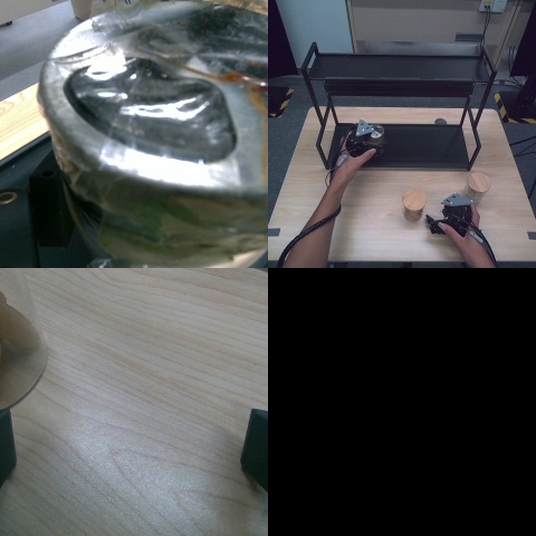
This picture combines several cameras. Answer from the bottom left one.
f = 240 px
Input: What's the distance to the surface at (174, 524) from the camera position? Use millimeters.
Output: Roughly 89 mm.
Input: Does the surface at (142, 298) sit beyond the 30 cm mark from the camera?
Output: No.
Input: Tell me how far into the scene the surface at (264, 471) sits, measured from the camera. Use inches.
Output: Roughly 3.2 in.
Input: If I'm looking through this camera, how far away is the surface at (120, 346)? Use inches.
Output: Roughly 4.9 in.
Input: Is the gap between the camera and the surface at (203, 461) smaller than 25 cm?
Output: Yes.
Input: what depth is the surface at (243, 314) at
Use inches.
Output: Roughly 5.6 in.
